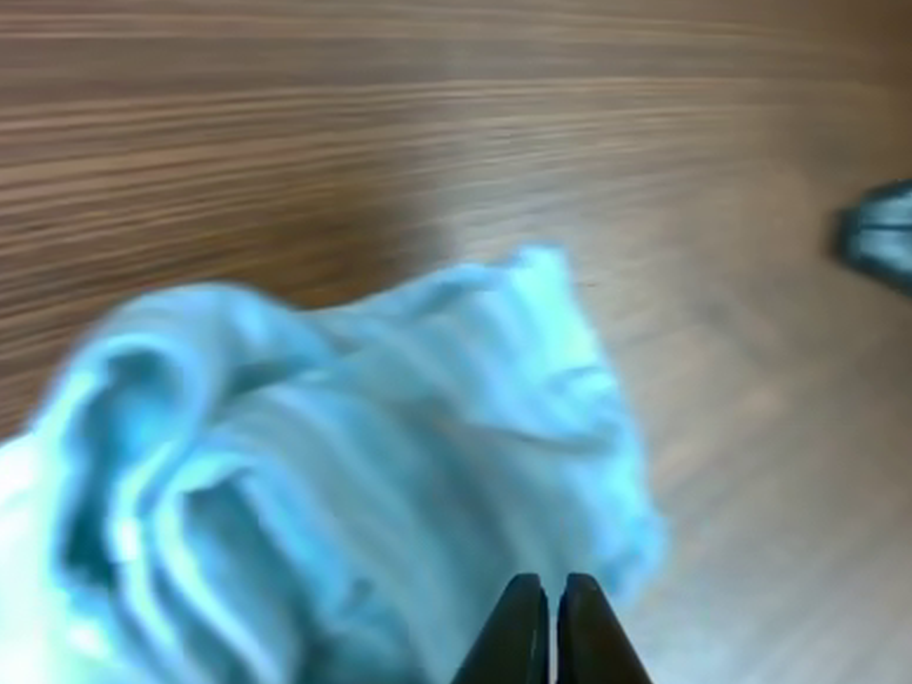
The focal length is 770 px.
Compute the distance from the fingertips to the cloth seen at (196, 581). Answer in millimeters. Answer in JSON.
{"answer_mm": 68}
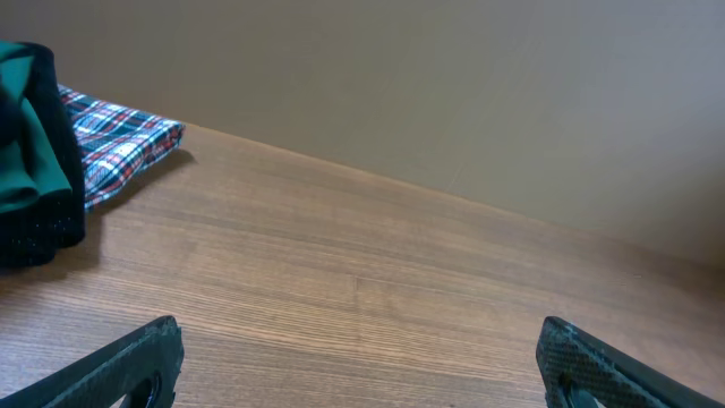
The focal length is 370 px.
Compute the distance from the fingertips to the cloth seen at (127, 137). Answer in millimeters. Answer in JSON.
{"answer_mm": 416}
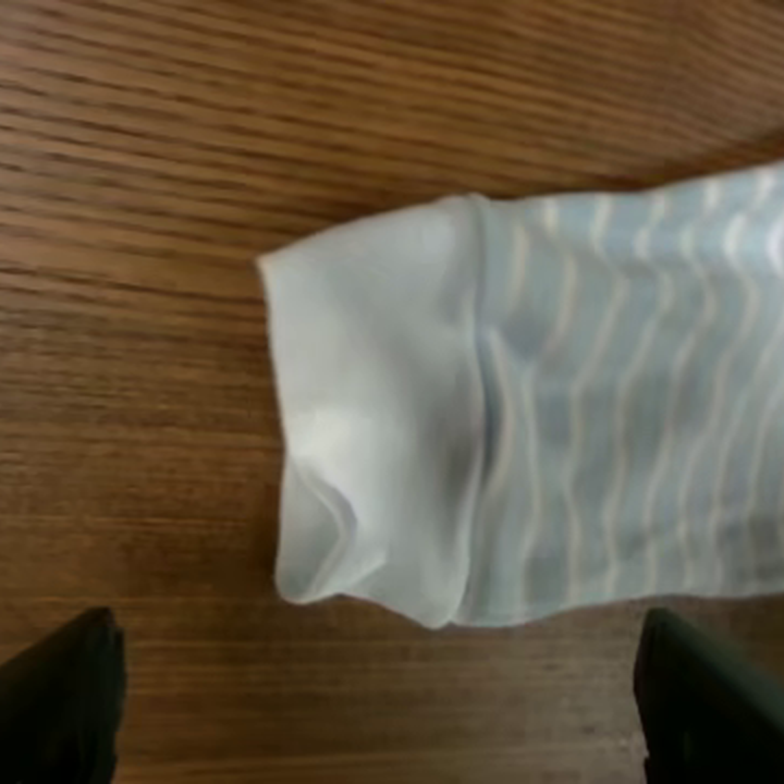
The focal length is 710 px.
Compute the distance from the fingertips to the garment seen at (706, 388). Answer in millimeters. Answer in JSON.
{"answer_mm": 89}
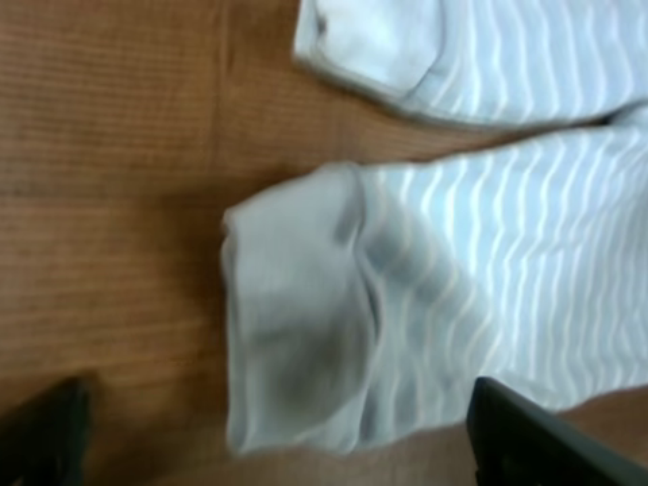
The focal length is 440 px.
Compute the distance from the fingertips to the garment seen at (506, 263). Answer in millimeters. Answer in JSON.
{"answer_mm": 98}
